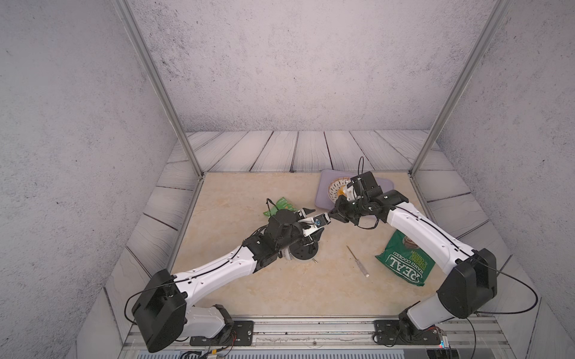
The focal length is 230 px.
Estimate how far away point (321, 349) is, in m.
0.720
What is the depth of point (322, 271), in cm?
89.1
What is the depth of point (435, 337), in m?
0.733
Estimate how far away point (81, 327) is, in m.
0.580
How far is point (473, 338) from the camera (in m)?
0.717
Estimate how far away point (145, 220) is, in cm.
82.7
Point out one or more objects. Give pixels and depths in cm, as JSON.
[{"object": "right aluminium frame post", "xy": [502, 6], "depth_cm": 70.6}]
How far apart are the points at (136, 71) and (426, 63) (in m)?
1.061
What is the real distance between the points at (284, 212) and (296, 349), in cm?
46.3
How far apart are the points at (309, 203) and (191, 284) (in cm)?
71.6
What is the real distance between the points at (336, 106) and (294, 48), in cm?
28.7
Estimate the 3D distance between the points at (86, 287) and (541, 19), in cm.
141.2
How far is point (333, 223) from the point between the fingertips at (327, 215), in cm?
4.6
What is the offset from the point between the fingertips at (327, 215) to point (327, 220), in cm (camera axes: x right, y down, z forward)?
-2.4, -0.4, -16.8
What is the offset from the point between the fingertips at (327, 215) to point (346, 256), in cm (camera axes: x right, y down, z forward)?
9.5, 18.0, 10.7
